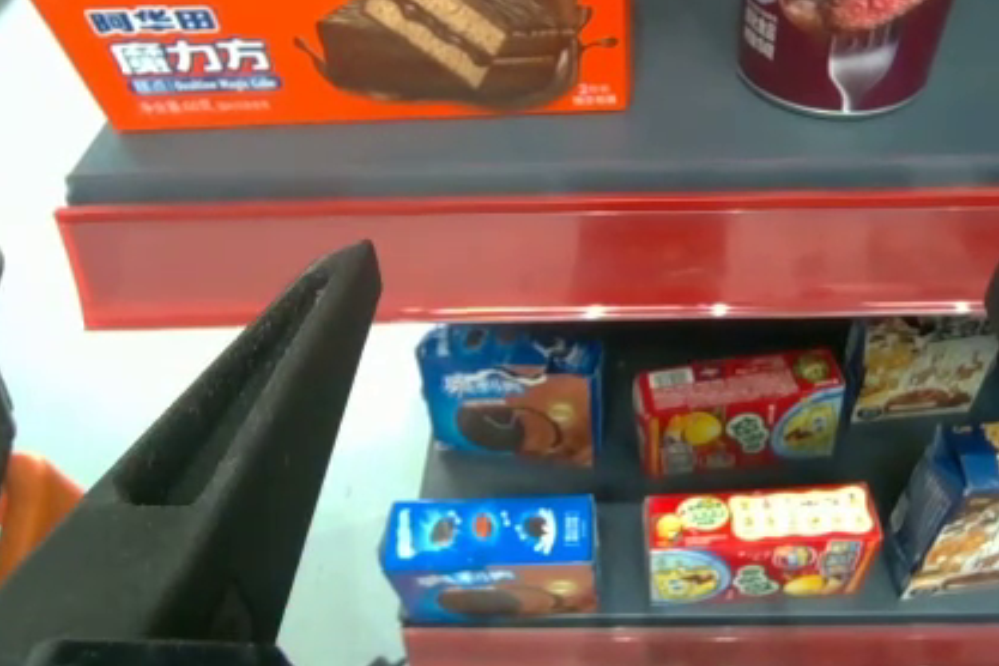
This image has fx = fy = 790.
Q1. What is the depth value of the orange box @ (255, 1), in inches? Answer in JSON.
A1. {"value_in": 9}

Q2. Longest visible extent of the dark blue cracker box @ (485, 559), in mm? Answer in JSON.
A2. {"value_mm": 131}

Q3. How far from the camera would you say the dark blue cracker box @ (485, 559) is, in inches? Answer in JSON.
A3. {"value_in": 19}

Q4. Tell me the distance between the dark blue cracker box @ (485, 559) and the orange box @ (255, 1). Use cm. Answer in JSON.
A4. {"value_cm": 35}

